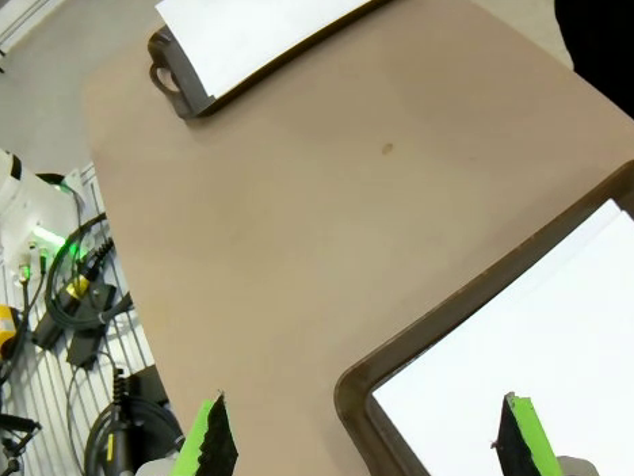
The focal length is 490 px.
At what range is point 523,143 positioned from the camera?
472 mm

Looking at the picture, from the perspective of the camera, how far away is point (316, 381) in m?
0.455

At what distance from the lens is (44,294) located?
30.17 inches

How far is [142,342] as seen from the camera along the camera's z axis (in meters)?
0.683

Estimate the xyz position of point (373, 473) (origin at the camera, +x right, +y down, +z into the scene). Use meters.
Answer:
(0.045, 0.195, 0.376)

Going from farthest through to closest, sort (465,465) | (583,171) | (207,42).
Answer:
(207,42), (583,171), (465,465)

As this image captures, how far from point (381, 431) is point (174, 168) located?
0.448 metres

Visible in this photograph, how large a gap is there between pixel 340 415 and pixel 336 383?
0.136 feet

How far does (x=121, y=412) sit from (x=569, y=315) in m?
0.582

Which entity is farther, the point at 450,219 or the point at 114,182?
the point at 114,182

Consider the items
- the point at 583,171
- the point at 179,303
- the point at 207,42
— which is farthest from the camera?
the point at 207,42

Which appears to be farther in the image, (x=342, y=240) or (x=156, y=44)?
(x=156, y=44)

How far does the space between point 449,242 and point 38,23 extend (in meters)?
4.092

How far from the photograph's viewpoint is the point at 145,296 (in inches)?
23.05

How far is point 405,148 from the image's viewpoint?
52.6 centimetres

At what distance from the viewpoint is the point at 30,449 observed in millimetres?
716

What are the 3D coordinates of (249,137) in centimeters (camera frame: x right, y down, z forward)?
(-8.8, -13.0, 62.8)

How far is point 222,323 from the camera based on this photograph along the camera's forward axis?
525mm

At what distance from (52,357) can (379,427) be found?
2.121ft

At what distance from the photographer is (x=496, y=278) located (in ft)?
1.355

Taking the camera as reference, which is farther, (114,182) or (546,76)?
(114,182)

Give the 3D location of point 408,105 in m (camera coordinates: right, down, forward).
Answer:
(0.104, -0.155, 0.551)

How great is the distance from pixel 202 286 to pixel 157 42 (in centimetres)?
48.3
